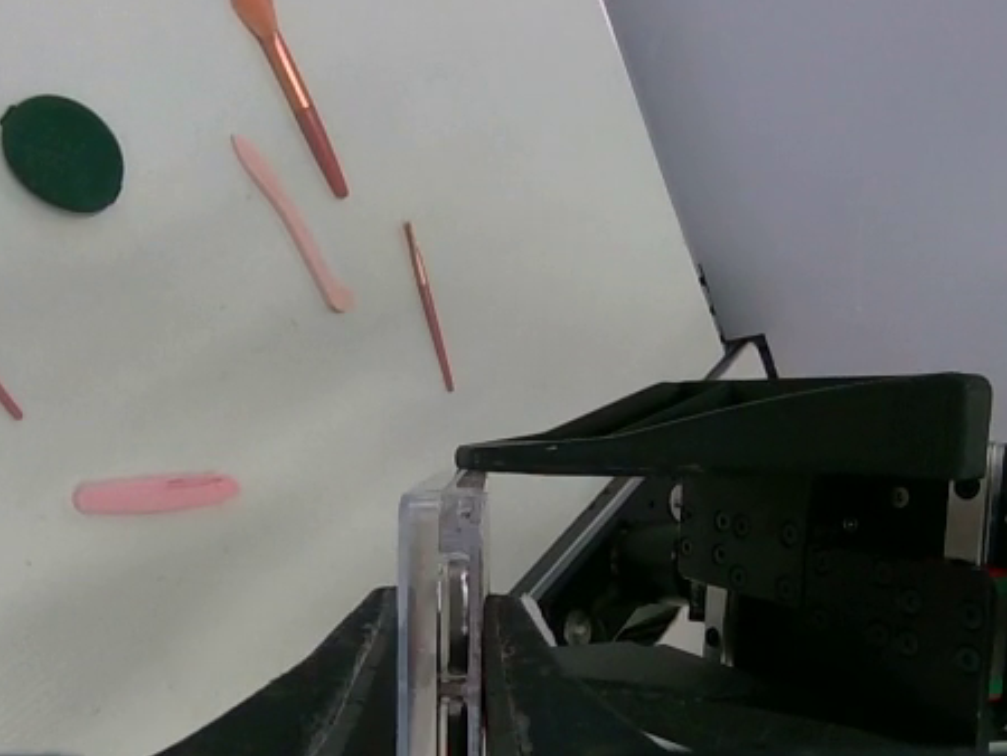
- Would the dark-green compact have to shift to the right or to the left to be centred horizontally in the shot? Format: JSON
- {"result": "right"}
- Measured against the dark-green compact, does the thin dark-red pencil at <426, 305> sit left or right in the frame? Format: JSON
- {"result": "right"}
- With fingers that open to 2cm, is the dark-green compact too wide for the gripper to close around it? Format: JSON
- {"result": true}
